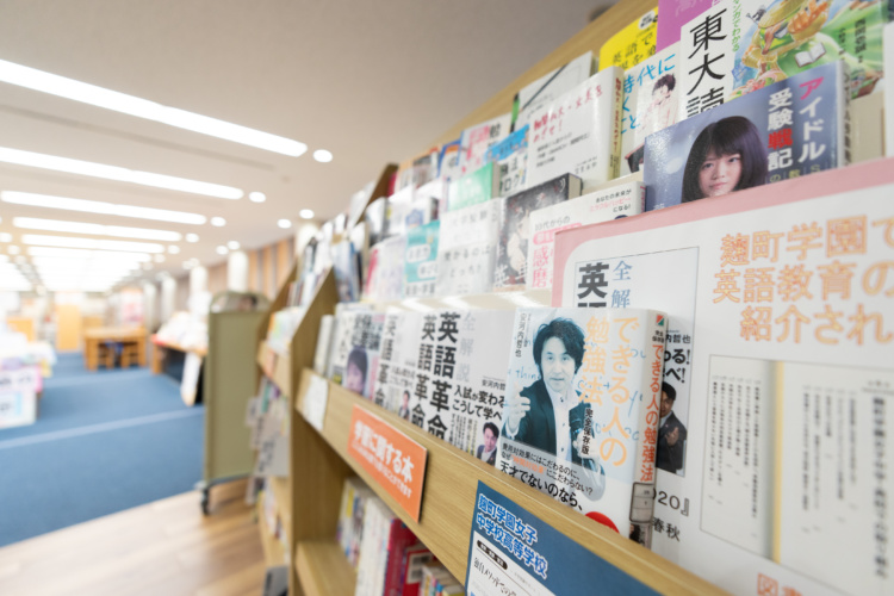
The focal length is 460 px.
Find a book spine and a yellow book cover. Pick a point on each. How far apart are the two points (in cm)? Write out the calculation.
Book spine: pixel (647, 429), depth ≈ 33.6 cm
Yellow book cover: pixel (631, 43), depth ≈ 51.1 cm
Difference in the image plane ≈ 38.6 cm
Depth difference = 51.1 - 33.6 = 17.5 cm
Straight-line distance = √(difference in the image plane² + depth difference²) = √(38.6² + 17.5²) = 42.4 cm
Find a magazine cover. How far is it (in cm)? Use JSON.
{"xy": [585, 410], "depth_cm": 36.4}
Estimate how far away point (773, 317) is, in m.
0.303
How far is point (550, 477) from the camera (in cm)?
38.1
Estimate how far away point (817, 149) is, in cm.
31.6
